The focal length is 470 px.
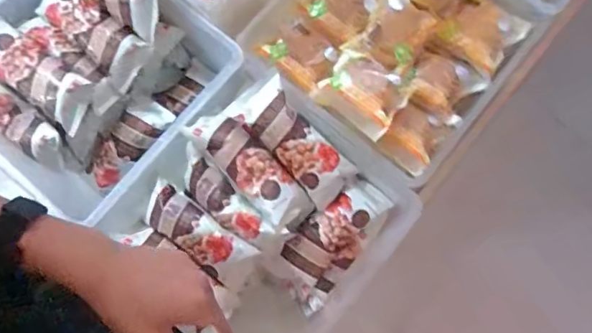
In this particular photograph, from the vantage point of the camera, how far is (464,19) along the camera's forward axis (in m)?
0.589

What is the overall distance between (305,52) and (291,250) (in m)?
0.253

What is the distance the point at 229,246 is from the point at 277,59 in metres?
0.239

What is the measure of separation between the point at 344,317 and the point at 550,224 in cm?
63.0

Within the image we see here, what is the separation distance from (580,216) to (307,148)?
1.001m

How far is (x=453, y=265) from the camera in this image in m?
1.346

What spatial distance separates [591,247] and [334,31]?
3.265 feet

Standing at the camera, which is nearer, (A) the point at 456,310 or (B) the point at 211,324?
(B) the point at 211,324

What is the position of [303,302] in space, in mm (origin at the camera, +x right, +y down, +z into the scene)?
(9, 172, 598)

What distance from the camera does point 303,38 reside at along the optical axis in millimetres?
614

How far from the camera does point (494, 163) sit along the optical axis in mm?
1314

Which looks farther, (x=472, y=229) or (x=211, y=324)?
(x=472, y=229)

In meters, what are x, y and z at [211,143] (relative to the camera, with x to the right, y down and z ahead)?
(-0.098, -0.027, 0.548)

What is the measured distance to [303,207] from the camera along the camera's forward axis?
56.5 cm

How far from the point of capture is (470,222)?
1.340 m

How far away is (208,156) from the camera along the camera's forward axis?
0.563m

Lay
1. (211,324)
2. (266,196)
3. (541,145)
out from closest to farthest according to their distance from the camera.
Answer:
(211,324) < (266,196) < (541,145)

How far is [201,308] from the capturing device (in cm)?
38.7

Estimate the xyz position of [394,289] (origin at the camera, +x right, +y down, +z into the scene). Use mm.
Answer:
(292, 365, 1401)

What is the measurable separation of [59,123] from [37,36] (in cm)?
11.5

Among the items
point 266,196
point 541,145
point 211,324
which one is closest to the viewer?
point 211,324

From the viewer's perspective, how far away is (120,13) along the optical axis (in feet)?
1.932

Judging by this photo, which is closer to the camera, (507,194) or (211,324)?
(211,324)
